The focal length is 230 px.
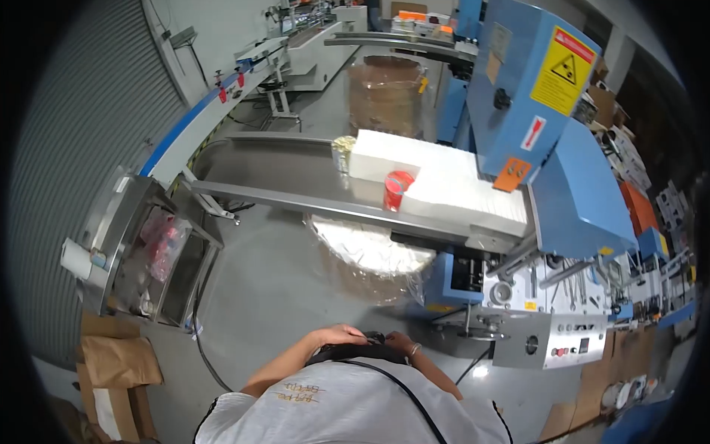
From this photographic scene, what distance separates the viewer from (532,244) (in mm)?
462

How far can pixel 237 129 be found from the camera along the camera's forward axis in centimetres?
240.5

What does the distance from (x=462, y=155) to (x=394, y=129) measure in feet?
3.999

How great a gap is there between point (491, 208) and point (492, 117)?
241 millimetres

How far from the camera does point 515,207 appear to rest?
53.7cm

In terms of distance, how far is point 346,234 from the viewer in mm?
917

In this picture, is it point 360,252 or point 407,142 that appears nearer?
point 407,142

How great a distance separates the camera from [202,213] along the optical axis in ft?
5.086

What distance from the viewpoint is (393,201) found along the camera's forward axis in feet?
2.130

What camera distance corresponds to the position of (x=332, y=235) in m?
0.913

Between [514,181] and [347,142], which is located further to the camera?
[347,142]

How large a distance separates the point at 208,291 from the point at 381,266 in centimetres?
136.8

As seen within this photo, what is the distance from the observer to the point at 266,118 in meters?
2.285

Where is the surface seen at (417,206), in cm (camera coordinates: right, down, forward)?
(16.5, -4.1, 59.7)

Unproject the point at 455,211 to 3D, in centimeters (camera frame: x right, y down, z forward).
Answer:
(26.2, -2.8, 56.5)

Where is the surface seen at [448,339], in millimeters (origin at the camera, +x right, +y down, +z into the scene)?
(572, 721, 1201)

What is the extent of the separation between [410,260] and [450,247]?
0.190m

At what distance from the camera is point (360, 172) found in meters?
0.720

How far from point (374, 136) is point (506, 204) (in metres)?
0.446

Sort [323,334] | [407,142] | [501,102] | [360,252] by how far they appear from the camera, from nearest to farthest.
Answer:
[501,102]
[323,334]
[407,142]
[360,252]

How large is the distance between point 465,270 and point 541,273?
40.4 centimetres

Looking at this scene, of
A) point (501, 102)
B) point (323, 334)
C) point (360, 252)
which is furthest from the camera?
point (360, 252)
